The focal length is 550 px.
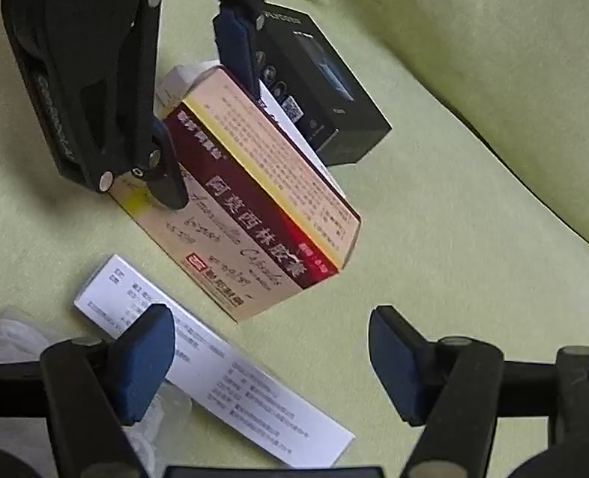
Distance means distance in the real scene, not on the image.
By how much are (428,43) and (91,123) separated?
466 millimetres

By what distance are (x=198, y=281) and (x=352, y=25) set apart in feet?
1.314

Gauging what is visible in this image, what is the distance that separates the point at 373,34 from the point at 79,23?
48.3 centimetres

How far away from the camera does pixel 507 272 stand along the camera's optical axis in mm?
467

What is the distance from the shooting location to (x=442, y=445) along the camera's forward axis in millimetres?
68

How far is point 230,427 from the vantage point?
233 millimetres

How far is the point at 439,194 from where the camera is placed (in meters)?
0.470

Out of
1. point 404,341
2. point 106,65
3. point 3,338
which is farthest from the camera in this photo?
point 3,338

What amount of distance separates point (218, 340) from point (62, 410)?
0.150 meters

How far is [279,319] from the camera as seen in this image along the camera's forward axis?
28.8 centimetres

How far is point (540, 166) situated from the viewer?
59.8 centimetres

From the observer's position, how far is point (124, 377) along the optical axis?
9.8 centimetres

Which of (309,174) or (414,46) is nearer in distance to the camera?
(309,174)

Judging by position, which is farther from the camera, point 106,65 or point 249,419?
point 249,419

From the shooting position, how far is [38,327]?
0.659 feet

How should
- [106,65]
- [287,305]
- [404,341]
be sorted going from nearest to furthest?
[404,341], [106,65], [287,305]

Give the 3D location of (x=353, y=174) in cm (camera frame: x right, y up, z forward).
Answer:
(4.3, 4.6, 40.6)

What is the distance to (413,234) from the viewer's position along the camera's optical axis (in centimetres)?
40.9

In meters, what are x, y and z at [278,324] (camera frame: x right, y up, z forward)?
(-0.008, -0.044, 0.287)

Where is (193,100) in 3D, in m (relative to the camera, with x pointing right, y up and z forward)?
(-0.040, 0.055, 0.216)

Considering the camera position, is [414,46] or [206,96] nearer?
[206,96]

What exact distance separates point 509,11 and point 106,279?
0.476 meters

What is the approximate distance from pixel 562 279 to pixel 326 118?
0.343 meters
